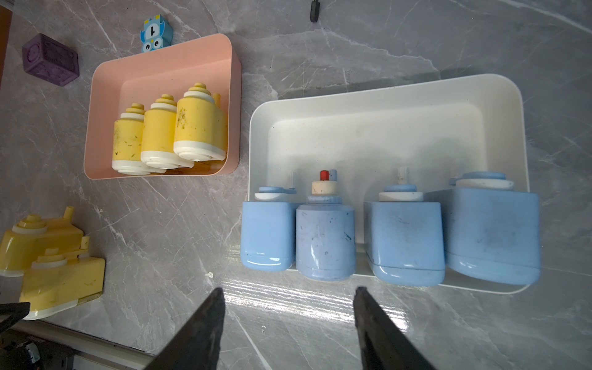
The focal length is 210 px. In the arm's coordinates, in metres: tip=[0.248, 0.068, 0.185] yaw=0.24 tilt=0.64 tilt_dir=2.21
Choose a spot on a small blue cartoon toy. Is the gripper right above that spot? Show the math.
Small blue cartoon toy: pixel (157, 34)
Spot straight below the gripper: (318, 257)
Offset right in the image ≈ -0.282 m
Offset up in the image ≈ 0.312 m
Image right, in the arm's axes = (cos(yaw), sin(yaw)) = (cos(0.24), sin(0.24)) = (0.971, 0.238)
Image up, in the arm's axes = (-sin(yaw), cos(yaw)) = (-0.238, 0.971)
Move = offset right × image right + offset up × image up = -0.282 × (0.971, 0.238) + 0.312 × (-0.238, 0.971) = (-0.348, 0.236) m
Target = tip + move = (0.248, 0.068) + (-0.348, 0.236) = (-0.100, 0.304) m
Length of the move = √((-0.348)² + 0.236²) = 0.420 m
Lined up (within 0.02 m)? 0.420 ≥ 0.02, so no
